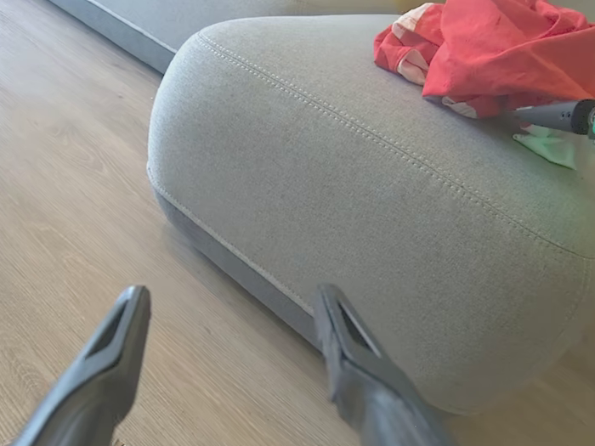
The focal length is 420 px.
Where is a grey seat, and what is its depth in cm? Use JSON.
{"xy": [384, 182], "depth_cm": 41.0}
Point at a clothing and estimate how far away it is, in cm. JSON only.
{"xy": [495, 47], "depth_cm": 39.4}
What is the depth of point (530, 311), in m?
0.375
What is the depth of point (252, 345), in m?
0.602
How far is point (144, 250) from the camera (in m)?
0.679
